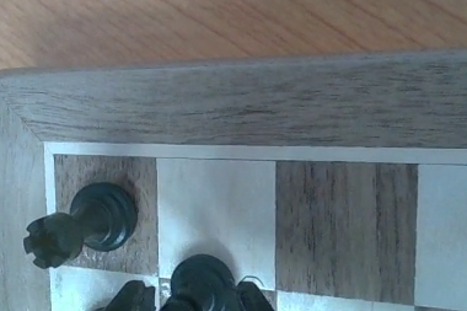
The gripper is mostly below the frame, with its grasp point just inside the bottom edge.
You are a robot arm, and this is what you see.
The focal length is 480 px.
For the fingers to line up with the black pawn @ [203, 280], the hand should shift 2 mm to the right.
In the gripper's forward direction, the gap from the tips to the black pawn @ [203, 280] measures 14 mm.
